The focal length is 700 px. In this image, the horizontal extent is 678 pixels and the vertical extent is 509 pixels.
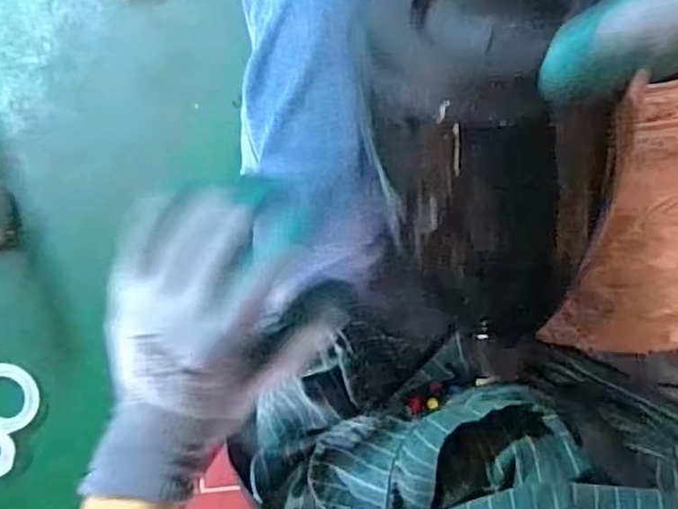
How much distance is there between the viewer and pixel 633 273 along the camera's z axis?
1.379 ft

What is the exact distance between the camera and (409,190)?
328 mm

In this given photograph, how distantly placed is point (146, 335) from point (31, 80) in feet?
0.953

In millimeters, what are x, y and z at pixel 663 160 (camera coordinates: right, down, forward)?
(180, -52, 376)

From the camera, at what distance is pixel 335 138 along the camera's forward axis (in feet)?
1.345

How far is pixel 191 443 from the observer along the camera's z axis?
38.7cm

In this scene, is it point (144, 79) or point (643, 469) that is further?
point (144, 79)

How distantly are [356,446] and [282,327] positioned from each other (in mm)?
94

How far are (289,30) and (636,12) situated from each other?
21.1cm

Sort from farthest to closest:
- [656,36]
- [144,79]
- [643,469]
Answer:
1. [144,79]
2. [643,469]
3. [656,36]

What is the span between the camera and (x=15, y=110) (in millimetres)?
556

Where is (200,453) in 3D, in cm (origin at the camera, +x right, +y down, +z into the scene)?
(-7.6, 11.1, 39.8)

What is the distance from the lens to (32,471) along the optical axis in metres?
0.596

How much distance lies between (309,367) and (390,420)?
0.222 feet

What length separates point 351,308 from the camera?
44.1cm

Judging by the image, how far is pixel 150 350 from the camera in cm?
36.8

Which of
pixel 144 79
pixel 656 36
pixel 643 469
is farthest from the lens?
pixel 144 79

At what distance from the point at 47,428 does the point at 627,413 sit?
1.483ft

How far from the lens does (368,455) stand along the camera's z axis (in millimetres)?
429

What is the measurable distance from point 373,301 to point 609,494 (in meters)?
0.176

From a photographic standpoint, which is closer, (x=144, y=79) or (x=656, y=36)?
(x=656, y=36)

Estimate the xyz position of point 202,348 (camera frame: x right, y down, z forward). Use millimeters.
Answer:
(-68, 47, 360)
